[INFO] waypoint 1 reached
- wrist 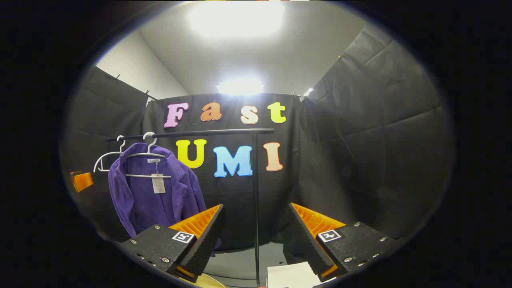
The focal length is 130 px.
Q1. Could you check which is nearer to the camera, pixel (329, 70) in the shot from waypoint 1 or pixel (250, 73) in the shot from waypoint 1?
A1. pixel (329, 70) in the shot from waypoint 1

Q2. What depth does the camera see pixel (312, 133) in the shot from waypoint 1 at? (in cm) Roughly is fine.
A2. 103 cm

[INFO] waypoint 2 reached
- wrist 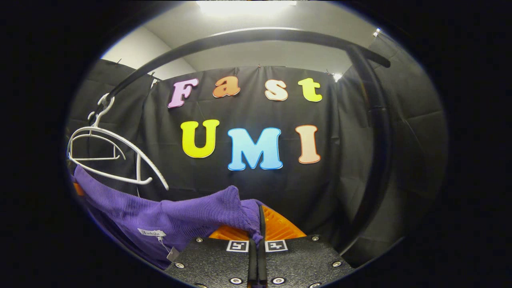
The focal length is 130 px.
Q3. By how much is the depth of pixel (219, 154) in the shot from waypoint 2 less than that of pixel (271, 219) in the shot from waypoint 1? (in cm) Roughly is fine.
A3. 29 cm

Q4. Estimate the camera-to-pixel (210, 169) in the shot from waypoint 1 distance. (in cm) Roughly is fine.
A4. 109 cm

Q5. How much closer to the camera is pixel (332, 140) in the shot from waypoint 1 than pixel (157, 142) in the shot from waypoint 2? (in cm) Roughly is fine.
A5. 12 cm

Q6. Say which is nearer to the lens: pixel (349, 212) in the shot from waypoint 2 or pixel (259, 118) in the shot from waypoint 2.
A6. pixel (349, 212) in the shot from waypoint 2

